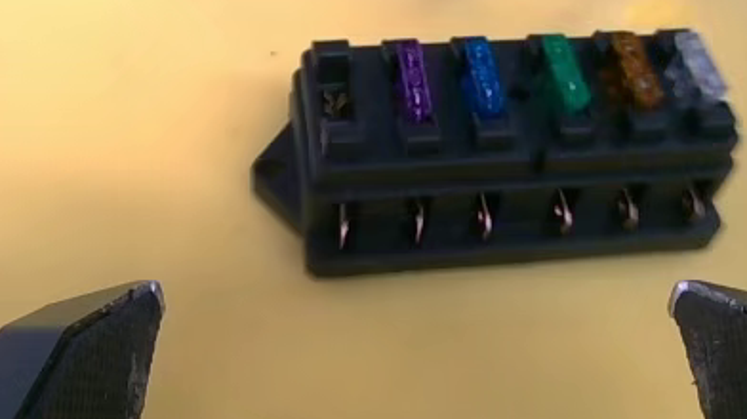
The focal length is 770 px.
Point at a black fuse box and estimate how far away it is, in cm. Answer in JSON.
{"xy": [544, 145], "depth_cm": 16.2}
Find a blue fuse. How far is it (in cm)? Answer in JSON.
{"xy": [481, 79], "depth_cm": 16.3}
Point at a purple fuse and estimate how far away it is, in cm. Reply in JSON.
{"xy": [412, 77], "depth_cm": 16.5}
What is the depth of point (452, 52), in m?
0.172
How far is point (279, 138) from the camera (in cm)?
18.6
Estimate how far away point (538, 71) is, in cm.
17.0
